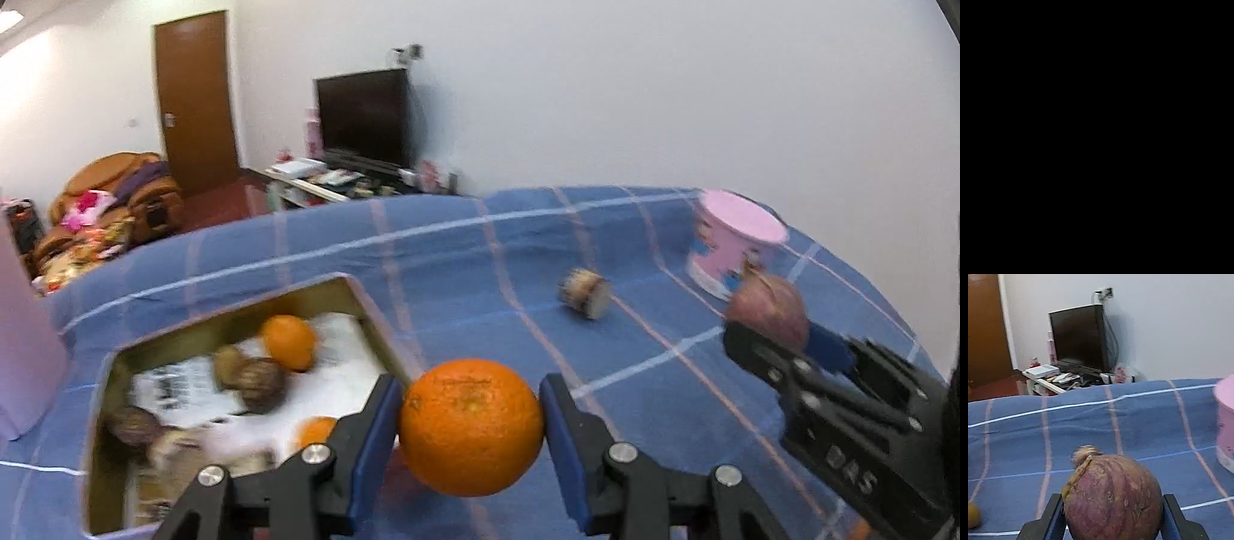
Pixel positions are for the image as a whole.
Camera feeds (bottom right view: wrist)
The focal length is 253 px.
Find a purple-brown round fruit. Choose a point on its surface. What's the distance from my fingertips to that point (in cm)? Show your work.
Where the fingertips would meet: pixel (1112, 504), depth ≈ 12.9 cm
Purple-brown round fruit: pixel (1113, 507), depth ≈ 9.3 cm
Ahead = object depth - fingertip depth = 9.3 - 12.9 = -3.6 cm
Right of the fingertips ≈ 0.0 cm
Down from the fingertips ≈ -0.9 cm
Total distance = sqrt(ahead^2 + right^2 + down^2) = sqrt((-3.6)^2 + 0.0^2 + (-0.9)^2) = 3.7 cm
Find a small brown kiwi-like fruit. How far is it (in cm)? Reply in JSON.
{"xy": [969, 514], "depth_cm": 21.0}
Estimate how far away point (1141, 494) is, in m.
0.097
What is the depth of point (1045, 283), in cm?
218.7
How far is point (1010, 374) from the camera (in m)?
4.121
